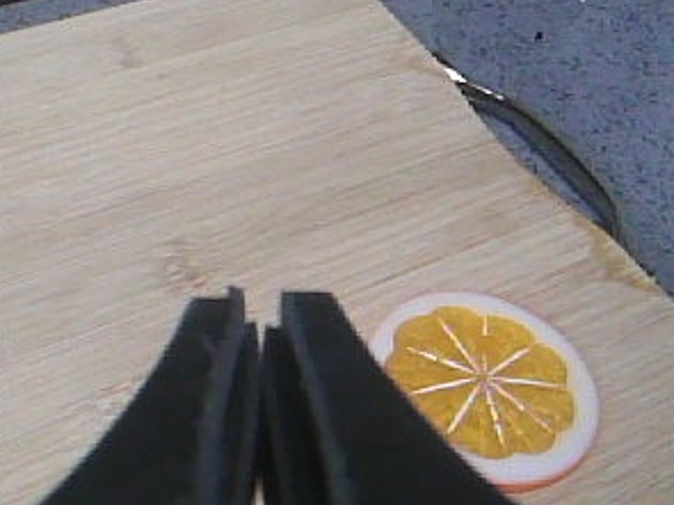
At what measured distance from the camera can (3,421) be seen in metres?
0.276

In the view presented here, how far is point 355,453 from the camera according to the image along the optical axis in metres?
0.090

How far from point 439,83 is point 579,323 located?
101mm

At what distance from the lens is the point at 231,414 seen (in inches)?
4.02

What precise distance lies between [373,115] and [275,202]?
0.051 meters

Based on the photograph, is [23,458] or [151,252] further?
[151,252]

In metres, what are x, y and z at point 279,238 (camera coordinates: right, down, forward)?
(-0.016, -0.004, 0.324)

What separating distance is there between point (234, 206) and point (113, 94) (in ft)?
0.205

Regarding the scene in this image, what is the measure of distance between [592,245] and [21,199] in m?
0.167

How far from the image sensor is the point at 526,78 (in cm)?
40.8

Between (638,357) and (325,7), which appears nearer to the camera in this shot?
(638,357)

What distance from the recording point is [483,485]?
0.086 meters

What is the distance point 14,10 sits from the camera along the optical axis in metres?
0.407

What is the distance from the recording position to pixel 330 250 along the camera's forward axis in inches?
12.72

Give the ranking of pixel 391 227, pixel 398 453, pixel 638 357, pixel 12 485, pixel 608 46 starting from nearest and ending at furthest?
pixel 398 453, pixel 12 485, pixel 638 357, pixel 391 227, pixel 608 46

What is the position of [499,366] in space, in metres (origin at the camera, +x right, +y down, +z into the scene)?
(0.041, 0.029, 0.297)

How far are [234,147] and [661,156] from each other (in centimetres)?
14.7

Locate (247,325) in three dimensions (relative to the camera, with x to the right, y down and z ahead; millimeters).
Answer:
(-10, 8, 122)

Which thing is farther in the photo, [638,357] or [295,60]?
[295,60]

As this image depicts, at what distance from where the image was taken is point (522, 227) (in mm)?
336

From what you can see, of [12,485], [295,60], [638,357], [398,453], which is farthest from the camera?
[295,60]

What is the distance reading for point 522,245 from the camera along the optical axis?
331 millimetres

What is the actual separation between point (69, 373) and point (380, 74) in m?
0.151
